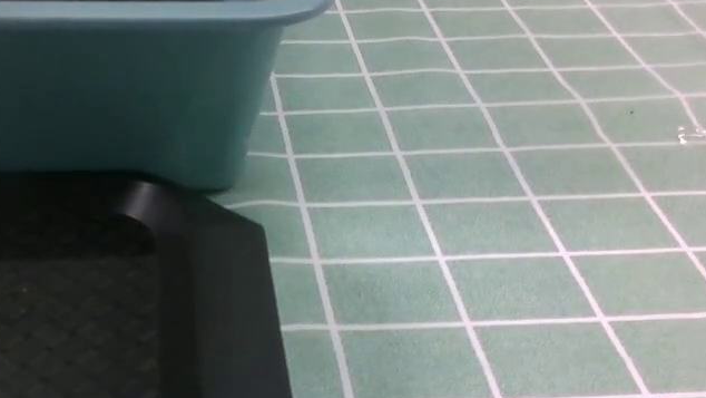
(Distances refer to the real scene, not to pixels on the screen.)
Q1. Between pixel column 420, row 351 and pixel column 600, row 251, how far is it? Answer in a sentence.
A1. It comes to 10.3 centimeters.

Q2. Is pixel column 355, row 49 or is pixel column 285, row 134 the farther one from the camera? Answer in a sentence.
A2. I think pixel column 355, row 49.

Q3. Looking at this photo, what's the depth of pixel column 251, row 36? Answer in a sentence.
A3. Pixel column 251, row 36 sits about 36.5 centimeters away.

Q4. how far away is pixel column 600, row 251 from the camera in this shot
Answer in a sentence.
A4. The depth is 41.9 centimeters.

Q5. Say which is nearer to the lens: pixel column 199, row 367 or pixel column 420, row 351. Tell me briefly.
A5. Pixel column 199, row 367.

